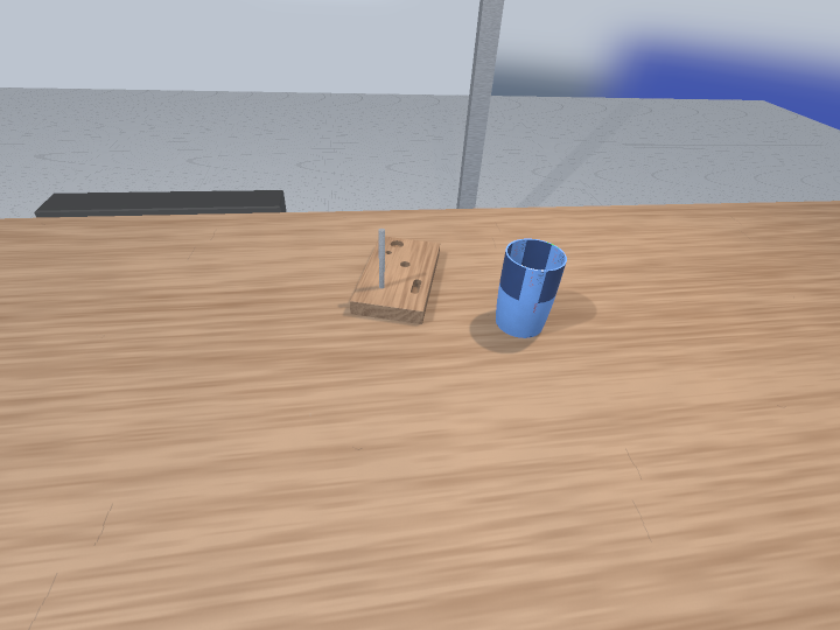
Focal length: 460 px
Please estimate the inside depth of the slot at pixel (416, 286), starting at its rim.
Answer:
8 mm
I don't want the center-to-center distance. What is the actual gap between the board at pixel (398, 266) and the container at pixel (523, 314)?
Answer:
60 mm
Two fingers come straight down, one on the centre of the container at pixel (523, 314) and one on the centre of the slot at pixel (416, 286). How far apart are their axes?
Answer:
94 mm
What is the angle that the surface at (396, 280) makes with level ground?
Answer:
0°
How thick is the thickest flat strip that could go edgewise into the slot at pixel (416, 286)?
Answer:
7 mm
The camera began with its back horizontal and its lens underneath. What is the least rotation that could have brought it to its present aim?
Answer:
51°
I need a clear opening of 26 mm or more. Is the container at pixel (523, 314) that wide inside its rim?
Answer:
yes
